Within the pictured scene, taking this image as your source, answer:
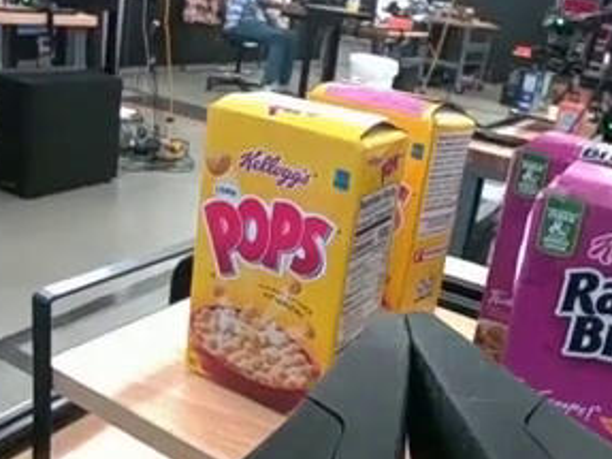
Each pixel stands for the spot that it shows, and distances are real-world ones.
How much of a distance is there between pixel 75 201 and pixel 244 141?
11.345 ft

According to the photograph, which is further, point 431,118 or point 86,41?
point 86,41

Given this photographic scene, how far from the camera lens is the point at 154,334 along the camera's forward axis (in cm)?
35.3

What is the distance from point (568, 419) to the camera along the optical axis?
2.70 inches

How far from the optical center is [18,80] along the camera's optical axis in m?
3.40

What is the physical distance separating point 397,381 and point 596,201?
0.16m

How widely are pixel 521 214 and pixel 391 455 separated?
249mm

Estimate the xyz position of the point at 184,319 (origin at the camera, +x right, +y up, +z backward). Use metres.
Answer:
(-0.063, -0.047, -0.369)

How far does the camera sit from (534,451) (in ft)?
0.20

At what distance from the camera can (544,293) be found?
0.23 metres

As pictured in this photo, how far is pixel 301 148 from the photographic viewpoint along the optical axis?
0.27 metres

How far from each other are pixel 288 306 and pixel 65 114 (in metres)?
3.51

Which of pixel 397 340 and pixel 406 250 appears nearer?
pixel 397 340

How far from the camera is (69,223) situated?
3301 millimetres

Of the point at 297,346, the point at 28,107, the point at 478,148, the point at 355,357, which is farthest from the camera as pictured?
the point at 28,107

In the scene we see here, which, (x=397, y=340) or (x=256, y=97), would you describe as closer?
(x=397, y=340)

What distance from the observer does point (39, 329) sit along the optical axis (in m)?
0.32

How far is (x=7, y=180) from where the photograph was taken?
11.767 feet

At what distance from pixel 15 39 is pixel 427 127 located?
403.8 centimetres

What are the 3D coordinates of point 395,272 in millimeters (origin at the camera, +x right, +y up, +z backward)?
(44, -21, -336)

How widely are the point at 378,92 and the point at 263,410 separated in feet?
0.52

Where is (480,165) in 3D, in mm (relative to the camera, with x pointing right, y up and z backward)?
(475, 173, -1846)

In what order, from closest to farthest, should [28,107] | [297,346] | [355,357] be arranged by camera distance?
1. [355,357]
2. [297,346]
3. [28,107]
